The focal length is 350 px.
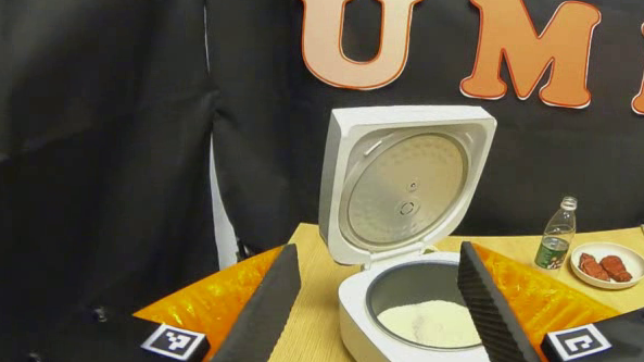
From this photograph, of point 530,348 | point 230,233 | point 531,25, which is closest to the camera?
point 530,348

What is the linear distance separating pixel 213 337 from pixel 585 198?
1.03 m

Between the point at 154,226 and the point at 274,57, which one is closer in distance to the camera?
the point at 154,226

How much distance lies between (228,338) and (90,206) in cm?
66.0

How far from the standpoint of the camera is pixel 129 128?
677mm

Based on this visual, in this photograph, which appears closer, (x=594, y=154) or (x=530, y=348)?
(x=530, y=348)

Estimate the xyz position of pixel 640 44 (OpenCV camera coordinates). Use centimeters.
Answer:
(84.7, -36.2, 56.2)

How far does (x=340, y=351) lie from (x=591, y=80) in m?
0.89

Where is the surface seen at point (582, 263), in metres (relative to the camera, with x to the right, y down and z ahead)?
(0.568, 0.255, 0.613)

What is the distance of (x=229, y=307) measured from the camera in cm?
11.4

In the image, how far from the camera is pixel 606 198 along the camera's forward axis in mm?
762

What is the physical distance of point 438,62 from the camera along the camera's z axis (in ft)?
2.45

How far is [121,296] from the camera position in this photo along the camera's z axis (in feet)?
2.17

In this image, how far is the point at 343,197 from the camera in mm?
389

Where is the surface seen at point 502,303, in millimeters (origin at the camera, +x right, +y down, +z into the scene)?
(57, 51, 100)

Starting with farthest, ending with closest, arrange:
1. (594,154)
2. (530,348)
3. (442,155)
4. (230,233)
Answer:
(230,233) → (594,154) → (442,155) → (530,348)

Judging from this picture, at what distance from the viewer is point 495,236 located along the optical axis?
89.4 cm

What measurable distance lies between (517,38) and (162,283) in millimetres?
1138

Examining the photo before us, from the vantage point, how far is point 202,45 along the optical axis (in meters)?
0.87

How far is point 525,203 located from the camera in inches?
32.84

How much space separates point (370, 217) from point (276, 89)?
24.74 inches

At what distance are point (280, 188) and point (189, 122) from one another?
362 mm
